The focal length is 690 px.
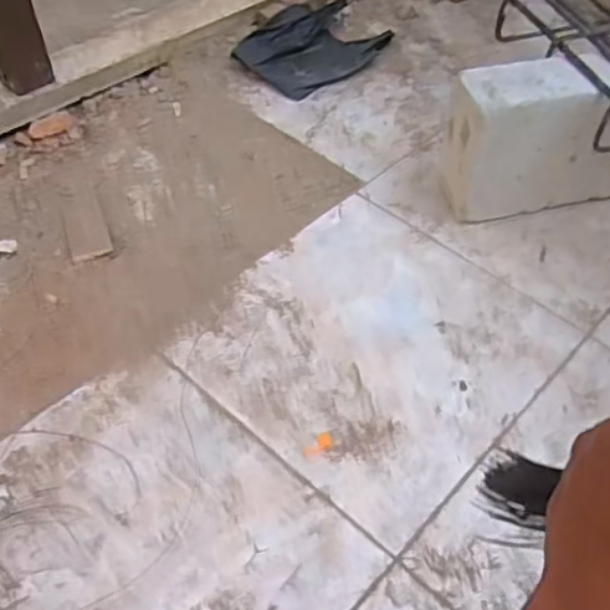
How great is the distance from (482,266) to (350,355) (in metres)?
0.25

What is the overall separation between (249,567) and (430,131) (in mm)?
790

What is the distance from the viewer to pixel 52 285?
92.9 centimetres

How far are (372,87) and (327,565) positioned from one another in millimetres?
886

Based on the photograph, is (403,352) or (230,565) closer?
(230,565)

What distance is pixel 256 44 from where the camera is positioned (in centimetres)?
129.1

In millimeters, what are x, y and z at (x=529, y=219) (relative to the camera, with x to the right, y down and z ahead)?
(340, -130, 1035)

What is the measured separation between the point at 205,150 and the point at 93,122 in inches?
8.13

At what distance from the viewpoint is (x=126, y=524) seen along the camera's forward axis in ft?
2.35

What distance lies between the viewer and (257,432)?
2.590 ft

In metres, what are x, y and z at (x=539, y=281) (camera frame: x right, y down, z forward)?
(0.328, -0.033, 0.955)

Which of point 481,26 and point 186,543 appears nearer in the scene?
point 186,543

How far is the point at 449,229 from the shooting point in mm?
1020

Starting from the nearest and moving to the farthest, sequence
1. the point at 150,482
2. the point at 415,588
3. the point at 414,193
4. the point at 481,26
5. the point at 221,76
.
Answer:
1. the point at 415,588
2. the point at 150,482
3. the point at 414,193
4. the point at 221,76
5. the point at 481,26

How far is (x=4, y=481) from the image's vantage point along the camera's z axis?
0.75 meters

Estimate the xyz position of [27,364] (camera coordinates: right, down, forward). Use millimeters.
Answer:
(-335, 72, 853)

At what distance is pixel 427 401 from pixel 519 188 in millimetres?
371

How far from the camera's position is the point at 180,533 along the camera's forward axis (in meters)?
0.71

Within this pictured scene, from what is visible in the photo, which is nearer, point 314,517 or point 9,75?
point 314,517

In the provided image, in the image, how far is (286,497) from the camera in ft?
2.42

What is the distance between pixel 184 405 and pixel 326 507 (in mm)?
204

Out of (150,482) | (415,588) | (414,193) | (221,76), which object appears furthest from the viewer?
(221,76)

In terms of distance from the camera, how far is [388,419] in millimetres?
806
